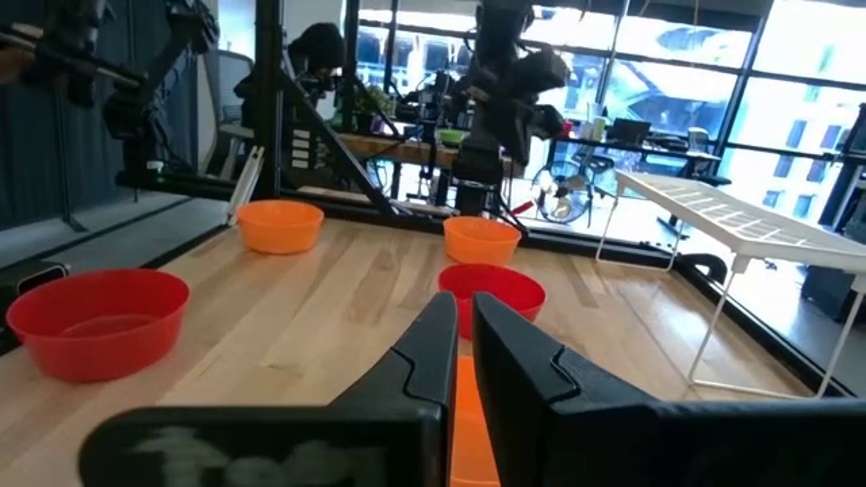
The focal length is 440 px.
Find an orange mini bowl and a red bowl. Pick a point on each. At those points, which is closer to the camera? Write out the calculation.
Orange mini bowl: at (275, 238), depth ≈ 58.9 cm
Red bowl: at (95, 323), depth ≈ 38.7 cm
Comparison: 38.7 < 58.9
Answer: red bowl
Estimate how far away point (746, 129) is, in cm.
365.6
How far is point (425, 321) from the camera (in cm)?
8.8
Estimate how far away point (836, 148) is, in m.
3.59
